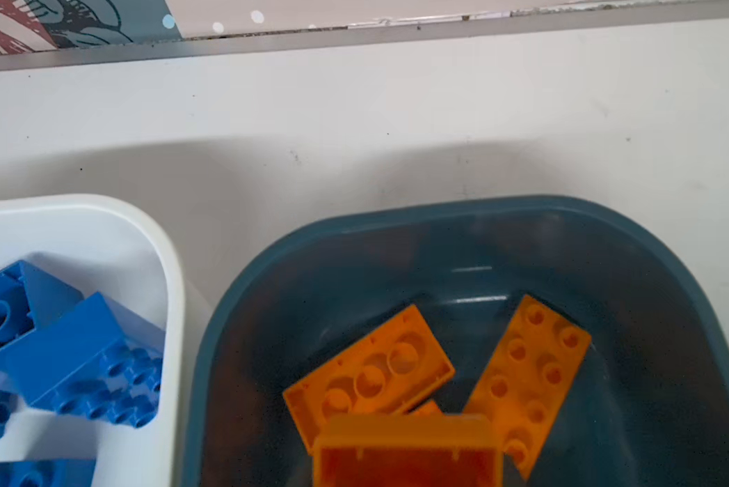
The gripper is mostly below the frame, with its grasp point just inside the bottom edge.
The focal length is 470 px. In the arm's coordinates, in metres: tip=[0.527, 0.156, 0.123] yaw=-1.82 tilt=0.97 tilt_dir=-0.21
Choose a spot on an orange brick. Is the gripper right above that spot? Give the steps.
Orange brick: pixel (405, 451)
Where the gripper would land: (401, 477)
Offset right in the picture ≈ 0.002 m
Offset up in the picture ≈ 0.003 m
Picture right, in the arm's axes = (cos(yaw), sin(yaw)) = (cos(-1.82), sin(-1.82)) = (-0.247, -0.969)
Picture up, in the arm's axes = (-sin(yaw), cos(yaw)) = (0.969, -0.247)
Move = offset right · picture right + offset up · picture up = 0.002 · (-0.247, -0.969) + 0.003 · (0.969, -0.247) = (0.002, -0.003) m
New position = tip + move = (0.527, 0.156) + (0.002, -0.003) = (0.529, 0.153) m
Distance to move = √(0.002² + (-0.003)²) = 0.004 m
Lined up (within 0.02 m)? 0.004 < 0.02, so yes
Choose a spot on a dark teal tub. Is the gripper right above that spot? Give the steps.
Dark teal tub: pixel (680, 290)
Where the gripper would land: (401, 477)
Offset right in the picture ≈ 0.088 m
Offset up in the picture ≈ 0.049 m
Picture right, in the arm's axes = (cos(yaw), sin(yaw)) = (cos(-1.82), sin(-1.82)) = (-0.247, -0.969)
Picture up, in the arm's axes = (-sin(yaw), cos(yaw)) = (0.969, -0.247)
Move = offset right · picture right + offset up · picture up = 0.088 · (-0.247, -0.969) + 0.049 · (0.969, -0.247) = (0.026, -0.097) m
New position = tip + move = (0.527, 0.156) + (0.026, -0.097) = (0.553, 0.059) m
Distance to move = √(0.026² + (-0.097)²) = 0.100 m
Lined up (within 0.02 m)? 0.100 ≥ 0.02, so no
